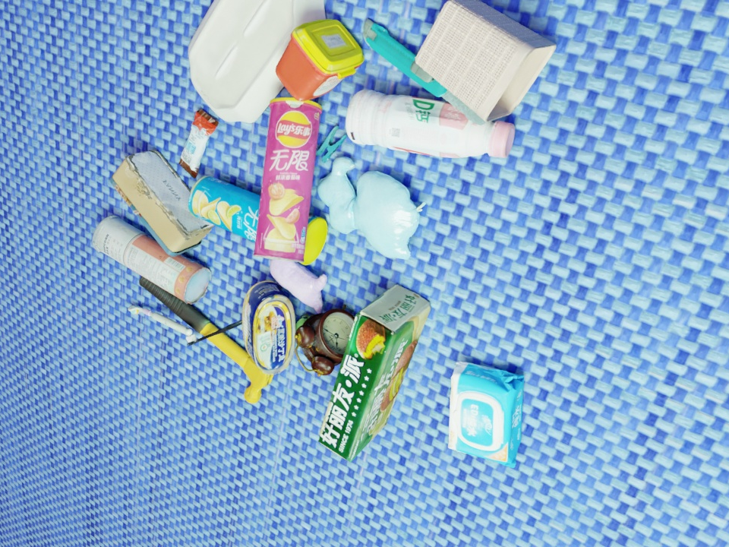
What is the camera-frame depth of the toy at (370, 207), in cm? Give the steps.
Edges: (320, 181), (416, 230)
Physical span across the view ≈ 14.4 cm
Span in the image = sqrt((416 - 320)^2 + (230 - 181)^2) = 108 px
Focal length ≈ 700 px
Distance = focal length * physical span / span in the image = 700 * 14.4 / 108 = 93.3 cm
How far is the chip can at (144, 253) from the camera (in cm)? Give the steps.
Edges: (96, 227), (206, 290)
Physical span across the view ≈ 21.8 cm
Span in the image = sqrt((206 - 96)^2 + (290 - 227)^2) = 127 px
Distance = focal length * physical span / span in the image = 700 * 21.8 / 127 = 120.2 cm
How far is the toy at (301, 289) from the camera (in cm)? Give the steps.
Edges: (269, 260), (322, 297)
Physical span across the view ≈ 9.8 cm
Span in the image = sqrt((322 - 269)^2 + (297 - 260)^2) = 65 px
Distance = focal length * physical span / span in the image = 700 * 9.8 / 65 = 105.5 cm
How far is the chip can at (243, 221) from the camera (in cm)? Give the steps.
Edges: (190, 195), (324, 245)
Physical span across the view ≈ 21.3 cm
Span in the image = sqrt((324 - 190)^2 + (245 - 195)^2) = 143 px
Distance = focal length * physical span / span in the image = 700 * 21.3 / 143 = 104.3 cm
